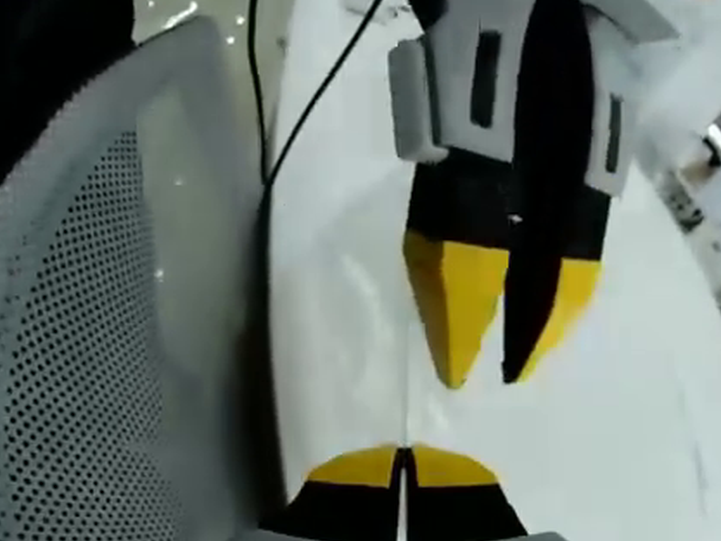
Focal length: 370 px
Range to pixel <279, 438>? Use a full sentence.
=> Pixel <279, 438> has a depth from the camera of 21.1 cm.
Along the viewing direction, how far away is pixel <704, 303>? Use a full sentence.
=> In camera coordinates, pixel <704, 303> has a depth of 65.2 cm.
How far into the scene is pixel <552, 299>, counting from the camera? Use a full sentence.
=> The estimated depth of pixel <552, 299> from the camera is 10.3 cm.
